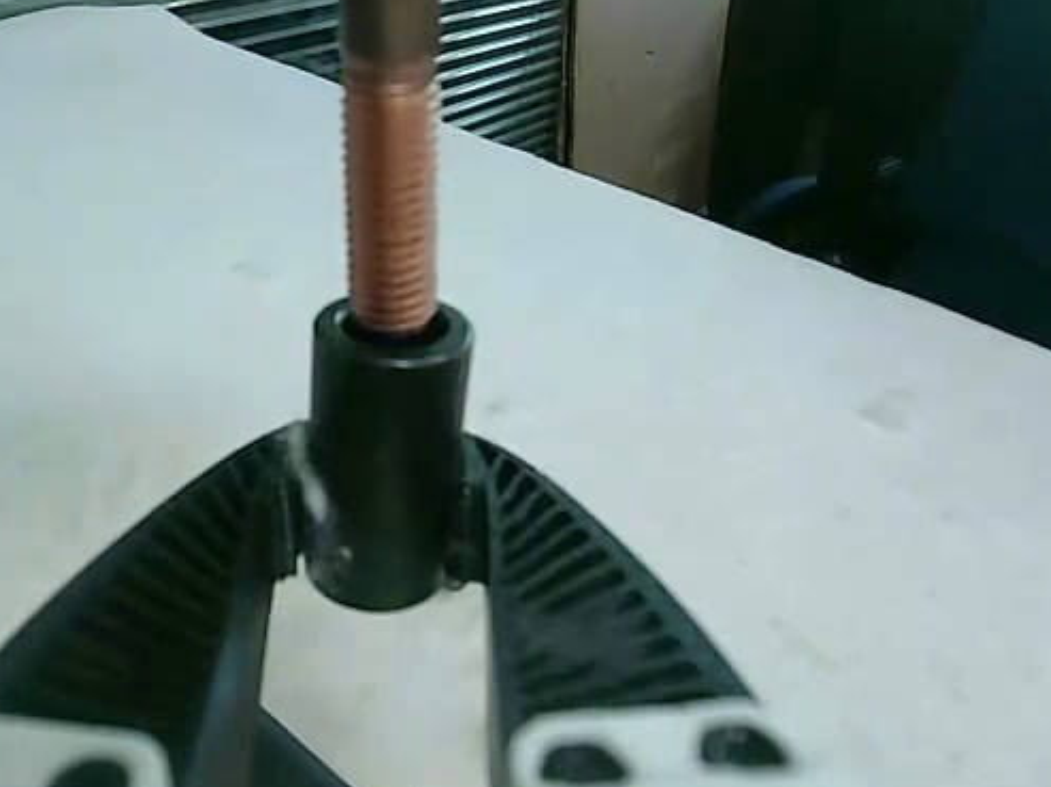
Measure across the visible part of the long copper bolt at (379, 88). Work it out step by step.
Actual span ≈ 1.0 cm
Edge pixels: (345, 89), (436, 87)
Span in pixels = sqrt((436 - 345)^2 + (89 - 87)^2) = 91 px
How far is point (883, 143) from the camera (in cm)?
68.8
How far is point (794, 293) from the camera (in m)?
0.429
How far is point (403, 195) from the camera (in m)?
0.111
